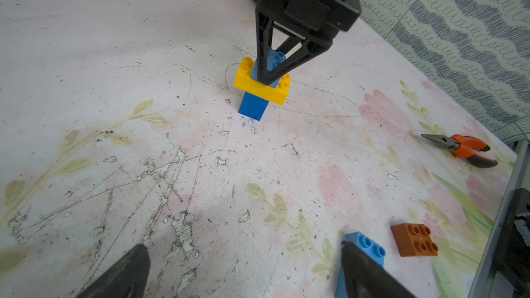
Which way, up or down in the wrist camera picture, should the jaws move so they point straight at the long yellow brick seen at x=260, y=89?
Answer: Up
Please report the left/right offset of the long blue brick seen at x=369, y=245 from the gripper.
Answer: Right 12.6 centimetres
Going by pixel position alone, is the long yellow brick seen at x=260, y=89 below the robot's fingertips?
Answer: No
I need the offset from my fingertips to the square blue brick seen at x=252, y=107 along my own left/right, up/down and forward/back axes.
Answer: Right 1.0 centimetres, up 1.0 centimetres and forward 18.7 centimetres
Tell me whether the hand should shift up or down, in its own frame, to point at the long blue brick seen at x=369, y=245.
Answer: Down
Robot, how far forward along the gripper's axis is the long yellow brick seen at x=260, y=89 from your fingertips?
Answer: 16.9 centimetres
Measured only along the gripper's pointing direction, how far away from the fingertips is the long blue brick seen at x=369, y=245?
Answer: 7.2 centimetres
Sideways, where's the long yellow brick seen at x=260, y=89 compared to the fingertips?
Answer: Right 1.8 centimetres
